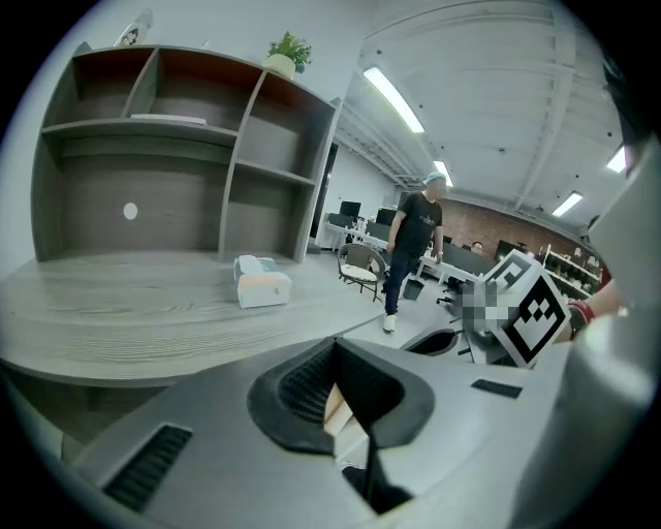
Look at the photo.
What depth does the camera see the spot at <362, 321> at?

28.0cm

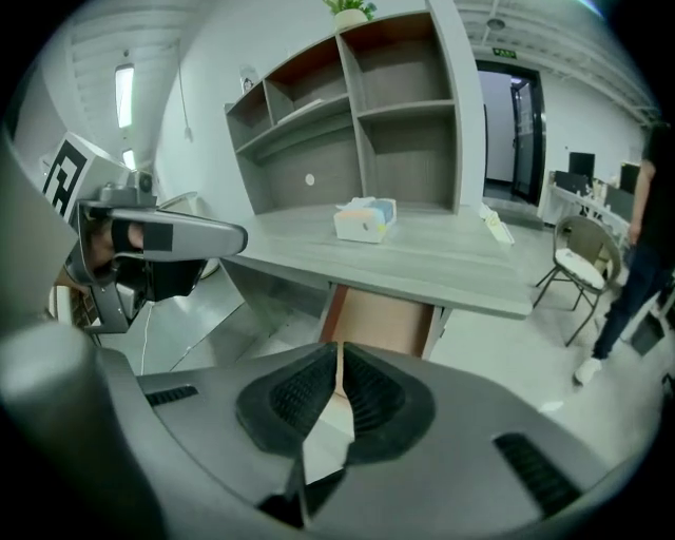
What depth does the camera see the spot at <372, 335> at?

28.6cm

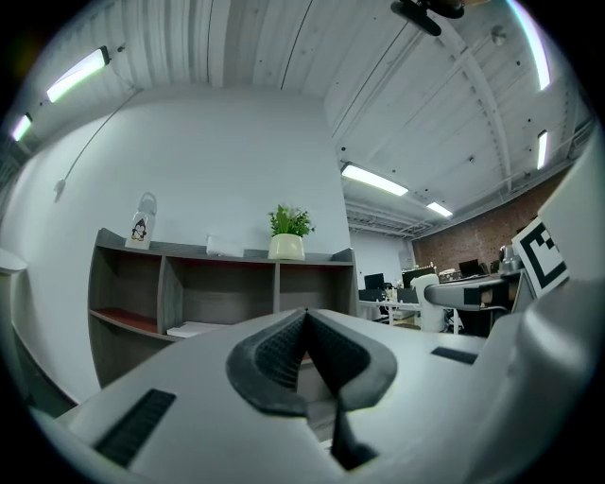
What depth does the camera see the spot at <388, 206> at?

291.4cm

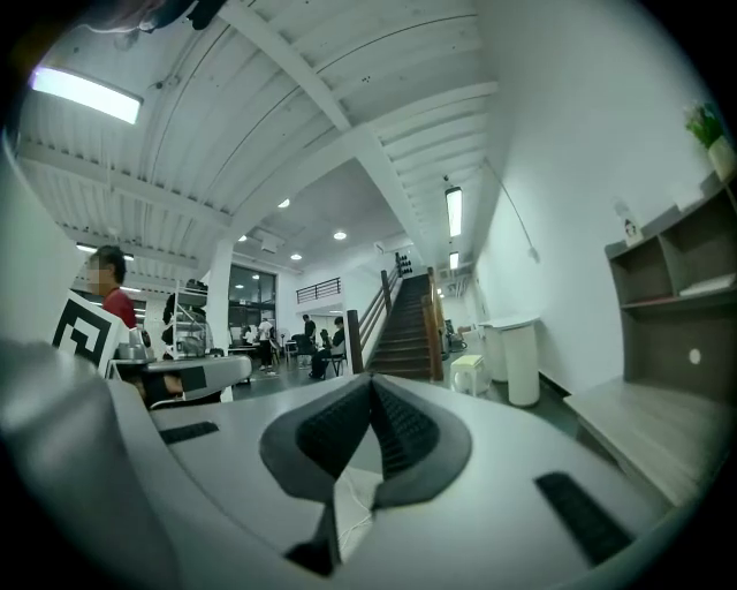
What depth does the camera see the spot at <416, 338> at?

308.3cm

